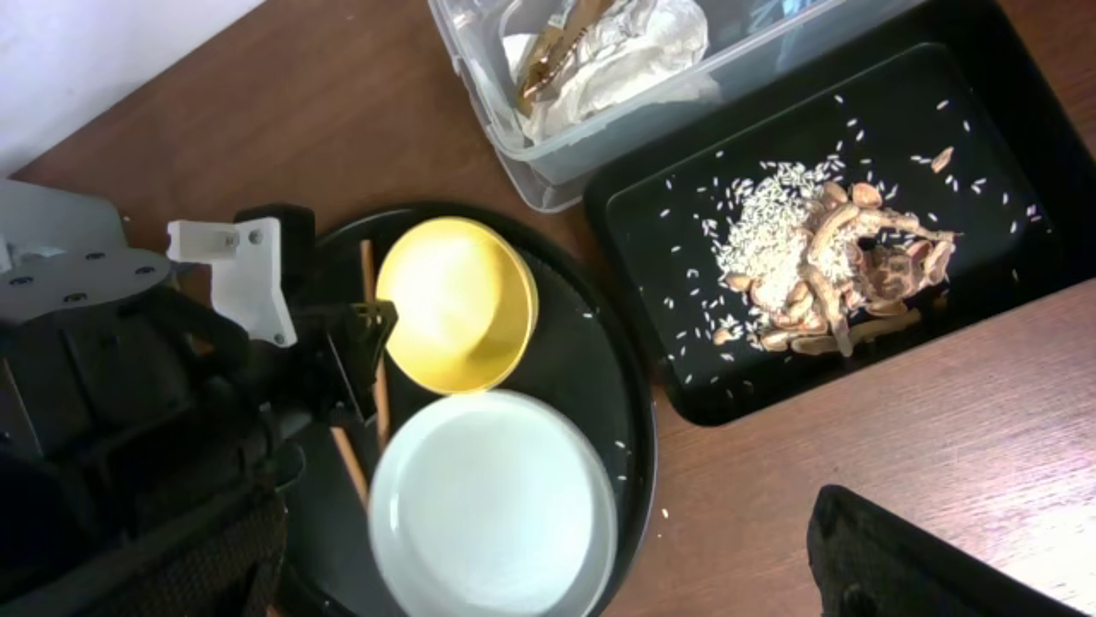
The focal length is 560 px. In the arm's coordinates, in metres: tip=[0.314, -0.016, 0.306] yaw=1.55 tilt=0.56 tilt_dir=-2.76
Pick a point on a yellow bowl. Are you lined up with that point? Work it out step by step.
Yellow bowl: pixel (454, 280)
Where the gripper would land: (648, 394)
Gap right in the image ≈ -0.148 m
Gap up in the image ≈ 0.083 m
Image right, in the arm's axes = (cos(yaw), sin(yaw)) = (cos(1.55), sin(1.55)) = (0.021, 1.000)
Image up, in the arm's axes = (-sin(yaw), cos(yaw)) = (-1.000, 0.021)
Move = gap right × image right + gap up × image up = -0.148 × (0.021, 1.000) + 0.083 × (-1.000, 0.021) = (-0.086, -0.146) m
New position = tip + move = (0.314, -0.016) + (-0.086, -0.146) = (0.228, -0.162) m
Distance to move = √((-0.086)² + (-0.146)²) = 0.169 m
Lined up (within 0.02 m)? 0.169 ≥ 0.02, so no
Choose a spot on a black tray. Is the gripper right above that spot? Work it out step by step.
Black tray: pixel (946, 53)
Where the gripper would land: (648, 394)
Gap right in the image ≈ 0.196 m
Gap up in the image ≈ 0.227 m
Image right, in the arm's axes = (cos(yaw), sin(yaw)) = (cos(1.55), sin(1.55)) = (0.021, 1.000)
Image up, in the arm's axes = (-sin(yaw), cos(yaw)) = (-1.000, 0.021)
Move = gap right × image right + gap up × image up = 0.196 × (0.021, 1.000) + 0.227 × (-1.000, 0.021) = (-0.223, 0.201) m
New position = tip + move = (0.314, -0.016) + (-0.223, 0.201) = (0.091, 0.185) m
Distance to move = √((-0.223)² + 0.201²) = 0.300 m
Lined up (within 0.02 m)? 0.300 ≥ 0.02, so no
